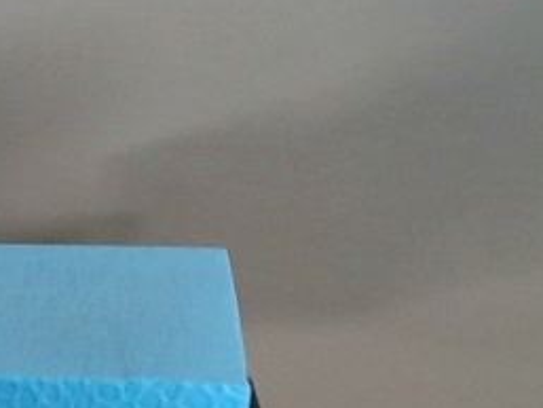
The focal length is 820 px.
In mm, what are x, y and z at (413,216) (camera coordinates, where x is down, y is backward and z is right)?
(3, -268, 43)

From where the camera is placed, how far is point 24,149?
23.3 cm

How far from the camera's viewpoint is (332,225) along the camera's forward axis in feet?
0.862

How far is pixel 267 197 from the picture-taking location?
0.836ft

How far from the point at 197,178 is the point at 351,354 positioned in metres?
0.080

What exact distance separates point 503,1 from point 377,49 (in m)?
0.040

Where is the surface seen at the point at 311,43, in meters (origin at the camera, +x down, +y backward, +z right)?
(-0.047, -0.241, 0.011)

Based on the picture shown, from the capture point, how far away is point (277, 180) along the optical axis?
0.833ft

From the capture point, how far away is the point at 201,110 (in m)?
0.241

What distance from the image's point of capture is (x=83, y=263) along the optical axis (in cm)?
16.9

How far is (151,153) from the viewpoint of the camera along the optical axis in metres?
0.242

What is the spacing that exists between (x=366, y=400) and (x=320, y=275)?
4.9 centimetres

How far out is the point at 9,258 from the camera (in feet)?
0.553

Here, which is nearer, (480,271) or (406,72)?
(406,72)

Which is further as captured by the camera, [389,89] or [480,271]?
[480,271]

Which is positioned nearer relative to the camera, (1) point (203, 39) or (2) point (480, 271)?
(1) point (203, 39)

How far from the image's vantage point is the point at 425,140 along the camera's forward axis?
10.23 inches

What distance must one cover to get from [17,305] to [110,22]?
0.106 m

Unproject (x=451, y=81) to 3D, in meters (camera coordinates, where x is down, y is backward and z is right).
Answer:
(-0.037, -0.255, 0.053)

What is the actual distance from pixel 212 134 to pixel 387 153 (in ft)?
0.179
